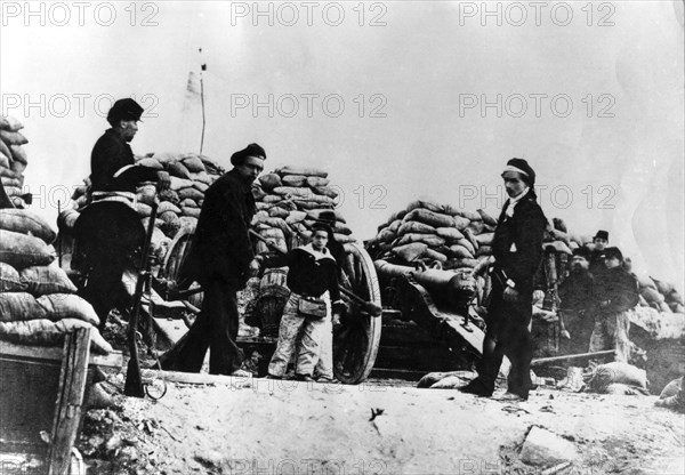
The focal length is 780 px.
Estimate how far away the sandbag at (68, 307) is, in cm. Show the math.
Opposite edges: (37, 302), (95, 312)
Actual size ≈ 35.8 cm
Size in the image = sqrt((95 - 37)^2 + (312 - 302)^2) = 59 px
Depth = focal length * actual size / size in the image = 780 * 35.8 / 59 = 473.3 cm
